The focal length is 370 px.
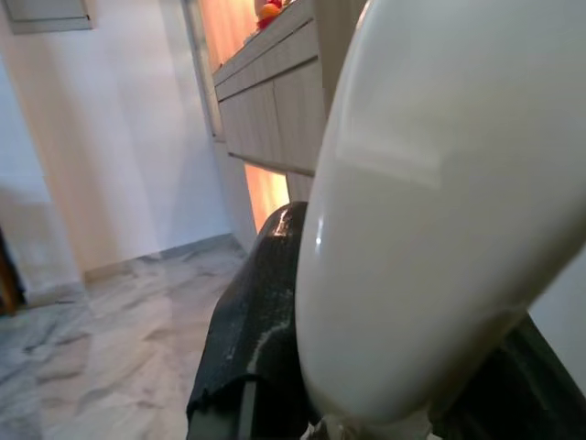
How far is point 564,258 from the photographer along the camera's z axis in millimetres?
60

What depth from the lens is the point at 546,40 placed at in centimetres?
5.0

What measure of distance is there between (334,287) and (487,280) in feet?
0.09

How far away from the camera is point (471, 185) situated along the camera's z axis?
2.28 inches

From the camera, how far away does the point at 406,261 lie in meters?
0.07

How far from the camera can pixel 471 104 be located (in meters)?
0.06

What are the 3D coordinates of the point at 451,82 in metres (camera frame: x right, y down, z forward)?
(0.024, -0.020, 0.057)

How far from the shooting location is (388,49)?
6.2 cm

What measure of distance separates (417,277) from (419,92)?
0.03 m

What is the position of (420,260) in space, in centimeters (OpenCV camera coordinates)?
(2.2, 0.8, 6.4)

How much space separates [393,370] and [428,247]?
25 mm

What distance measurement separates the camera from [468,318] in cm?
6.4

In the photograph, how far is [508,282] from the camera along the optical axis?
6.1cm

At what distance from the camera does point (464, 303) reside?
6.3 centimetres

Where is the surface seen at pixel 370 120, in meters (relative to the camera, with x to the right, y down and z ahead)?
(0.013, -0.016, 0.064)
